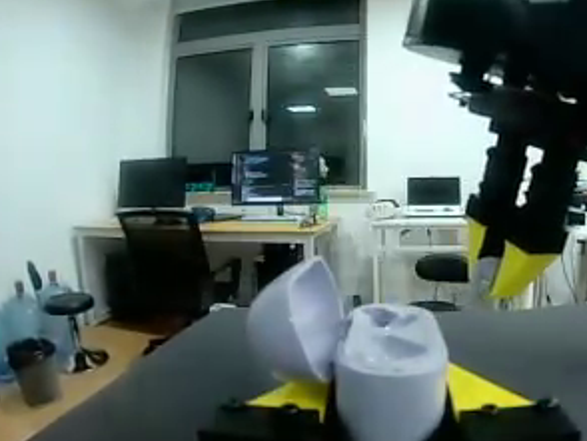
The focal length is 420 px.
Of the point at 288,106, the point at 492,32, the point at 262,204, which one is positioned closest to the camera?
the point at 492,32

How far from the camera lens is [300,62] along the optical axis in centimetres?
301.7

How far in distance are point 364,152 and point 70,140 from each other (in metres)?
2.04

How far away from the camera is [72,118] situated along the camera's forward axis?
252.0 centimetres

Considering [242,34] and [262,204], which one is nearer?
[262,204]

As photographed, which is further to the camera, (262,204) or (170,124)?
(170,124)

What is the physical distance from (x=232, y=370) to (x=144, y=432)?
0.16 metres

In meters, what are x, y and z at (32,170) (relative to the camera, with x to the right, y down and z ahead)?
(-1.619, -0.278, 2.201)

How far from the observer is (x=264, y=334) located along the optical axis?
0.360ft

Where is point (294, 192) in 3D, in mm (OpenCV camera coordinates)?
(5, -167, 2535)

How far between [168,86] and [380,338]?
3.55 m

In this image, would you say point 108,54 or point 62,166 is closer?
point 62,166

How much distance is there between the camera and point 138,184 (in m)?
2.82

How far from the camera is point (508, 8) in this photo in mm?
133

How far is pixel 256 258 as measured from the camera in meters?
2.43

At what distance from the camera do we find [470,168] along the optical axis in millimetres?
2640

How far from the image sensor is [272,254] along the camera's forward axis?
236.3 centimetres

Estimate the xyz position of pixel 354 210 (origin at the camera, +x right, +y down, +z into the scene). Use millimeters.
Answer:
(393, -65, 2701)

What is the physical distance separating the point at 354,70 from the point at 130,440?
2.94m

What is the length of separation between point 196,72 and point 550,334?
3.31m

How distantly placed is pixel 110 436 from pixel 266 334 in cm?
32.0

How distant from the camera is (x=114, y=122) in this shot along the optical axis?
9.657 ft

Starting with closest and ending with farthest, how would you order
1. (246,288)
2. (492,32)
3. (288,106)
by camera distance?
(492,32)
(246,288)
(288,106)
